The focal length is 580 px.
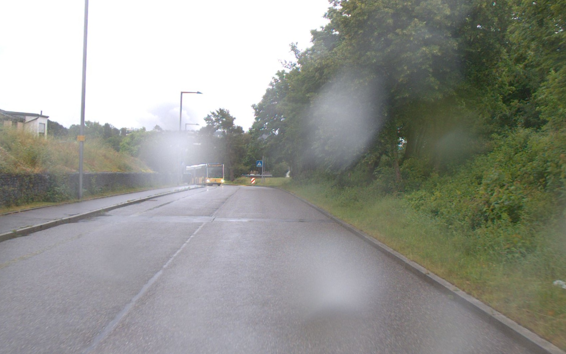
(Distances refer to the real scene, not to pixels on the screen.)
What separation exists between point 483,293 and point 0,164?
14.9 metres

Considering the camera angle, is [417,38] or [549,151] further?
[417,38]

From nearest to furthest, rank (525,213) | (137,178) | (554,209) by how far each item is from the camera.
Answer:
(554,209), (525,213), (137,178)

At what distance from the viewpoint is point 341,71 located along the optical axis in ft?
65.6

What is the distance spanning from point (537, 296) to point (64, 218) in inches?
506

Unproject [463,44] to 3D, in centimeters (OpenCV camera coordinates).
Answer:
(707, -494, 2249)

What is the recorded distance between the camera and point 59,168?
20.6m

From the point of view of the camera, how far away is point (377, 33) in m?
19.0

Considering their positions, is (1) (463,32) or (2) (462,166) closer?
(2) (462,166)

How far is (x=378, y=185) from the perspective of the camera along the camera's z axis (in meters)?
25.1

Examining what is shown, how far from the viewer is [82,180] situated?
74.7 ft

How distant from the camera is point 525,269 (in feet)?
24.4

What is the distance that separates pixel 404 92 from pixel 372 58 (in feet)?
5.09

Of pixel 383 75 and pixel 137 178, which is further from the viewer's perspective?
pixel 137 178

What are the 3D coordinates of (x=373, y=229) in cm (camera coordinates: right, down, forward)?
(198, 110, 1262)

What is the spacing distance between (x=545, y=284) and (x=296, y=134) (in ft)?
128

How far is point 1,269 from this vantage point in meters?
8.30

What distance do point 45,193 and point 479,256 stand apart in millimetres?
15748

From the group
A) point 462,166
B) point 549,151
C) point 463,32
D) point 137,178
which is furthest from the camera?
point 137,178

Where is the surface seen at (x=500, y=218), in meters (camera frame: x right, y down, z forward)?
(3.96, 0.71, 10.54)

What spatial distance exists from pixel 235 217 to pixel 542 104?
29.7 meters

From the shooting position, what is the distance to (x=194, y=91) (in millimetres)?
52184

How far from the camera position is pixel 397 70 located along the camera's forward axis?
760 inches
